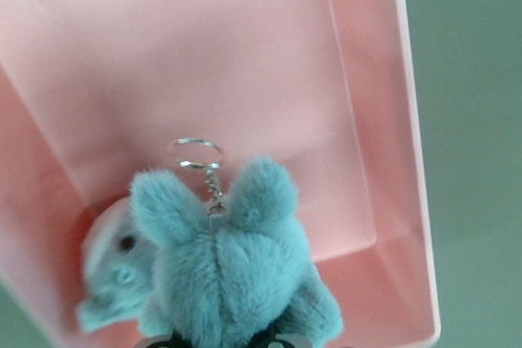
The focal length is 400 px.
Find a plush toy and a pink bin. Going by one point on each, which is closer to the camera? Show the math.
Plush toy: pixel (235, 271), depth ≈ 13.4 cm
Pink bin: pixel (87, 43), depth ≈ 26.0 cm
Compare the depths: 13.4 < 26.0
Closer to the camera: plush toy
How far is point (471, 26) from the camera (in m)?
0.268
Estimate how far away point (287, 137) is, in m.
0.301
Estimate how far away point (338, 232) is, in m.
0.348
